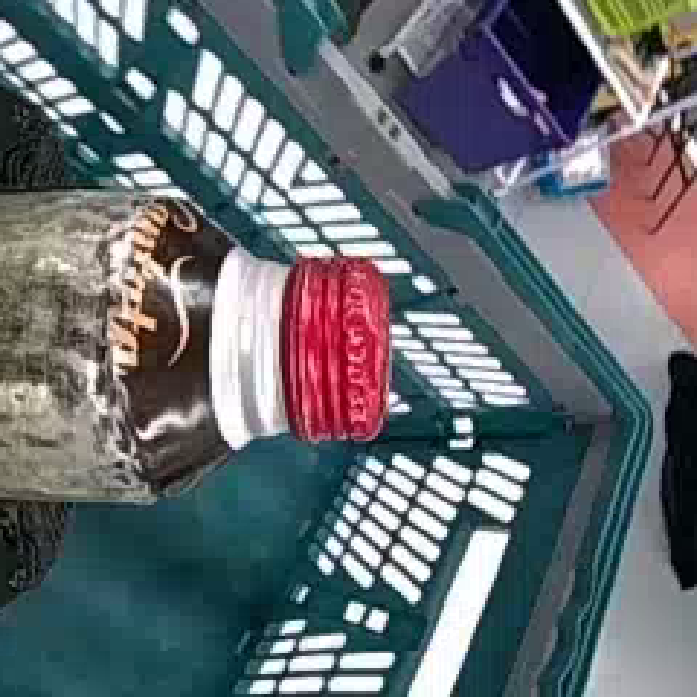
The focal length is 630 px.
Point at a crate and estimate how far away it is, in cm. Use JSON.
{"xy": [498, 108], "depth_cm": 155.2}
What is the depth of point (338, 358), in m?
0.132
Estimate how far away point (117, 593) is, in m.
0.415
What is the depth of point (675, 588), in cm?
218.8
